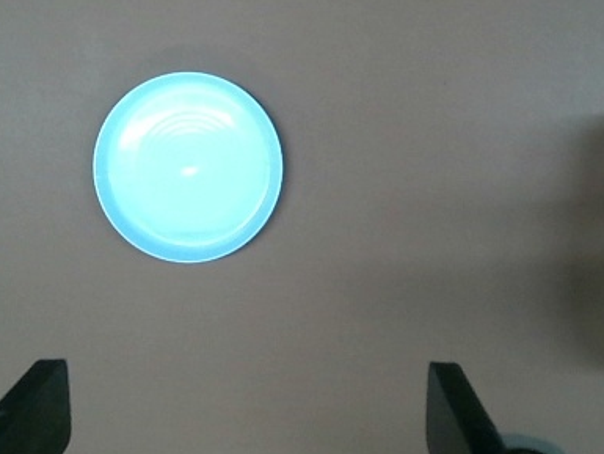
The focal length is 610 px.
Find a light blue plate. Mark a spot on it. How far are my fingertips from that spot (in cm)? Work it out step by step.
Where the fingertips would meet: at (247, 397), depth ≈ 16.4 cm
Light blue plate: at (189, 164), depth ≈ 60.1 cm
Forward = object depth - fingertip depth = 60.1 - 16.4 = 43.7 cm
Right of the fingertips ≈ -8.5 cm
Down from the fingertips ≈ -6.5 cm
Straight-line distance = √(forward² + right² + down²) = √(43.7² + (-8.5)² + (-6.5)²) = 45.0 cm
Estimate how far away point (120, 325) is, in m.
0.615
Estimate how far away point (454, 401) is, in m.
0.128
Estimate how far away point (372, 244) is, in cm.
60.5
